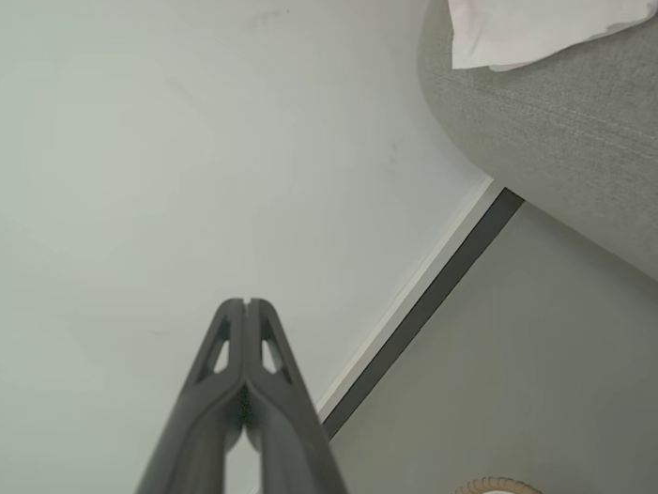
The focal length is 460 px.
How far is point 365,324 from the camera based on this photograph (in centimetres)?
72.4

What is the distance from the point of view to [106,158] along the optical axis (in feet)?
1.678

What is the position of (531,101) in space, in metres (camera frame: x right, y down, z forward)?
(0.112, -0.081, 0.283)

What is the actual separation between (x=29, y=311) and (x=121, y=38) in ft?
1.226

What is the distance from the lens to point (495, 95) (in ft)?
1.034

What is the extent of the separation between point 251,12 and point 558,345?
0.509 metres

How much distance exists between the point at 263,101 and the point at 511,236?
15.59 inches

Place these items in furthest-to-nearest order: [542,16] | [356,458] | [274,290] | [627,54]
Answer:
[356,458], [274,290], [542,16], [627,54]

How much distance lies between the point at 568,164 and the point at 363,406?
62.9cm

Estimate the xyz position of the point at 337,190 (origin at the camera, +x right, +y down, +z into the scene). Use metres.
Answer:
(0.008, -0.073, 0.610)

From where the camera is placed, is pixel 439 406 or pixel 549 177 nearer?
pixel 549 177

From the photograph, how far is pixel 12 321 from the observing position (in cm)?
56.3

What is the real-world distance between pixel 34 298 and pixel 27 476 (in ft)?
1.232

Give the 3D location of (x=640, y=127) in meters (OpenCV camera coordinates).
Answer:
(0.133, -0.051, 0.221)

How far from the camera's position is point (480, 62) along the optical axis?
11.55 inches

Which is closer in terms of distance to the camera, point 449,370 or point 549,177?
point 549,177

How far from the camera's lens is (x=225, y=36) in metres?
0.495

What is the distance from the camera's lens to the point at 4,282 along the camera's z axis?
0.538 meters

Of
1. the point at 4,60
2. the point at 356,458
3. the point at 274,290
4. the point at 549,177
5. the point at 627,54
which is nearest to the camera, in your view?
the point at 627,54

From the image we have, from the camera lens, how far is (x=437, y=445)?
0.650 m

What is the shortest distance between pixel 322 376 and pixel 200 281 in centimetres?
27.3

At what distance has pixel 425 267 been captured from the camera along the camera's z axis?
701mm

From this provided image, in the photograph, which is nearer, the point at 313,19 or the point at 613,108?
the point at 613,108
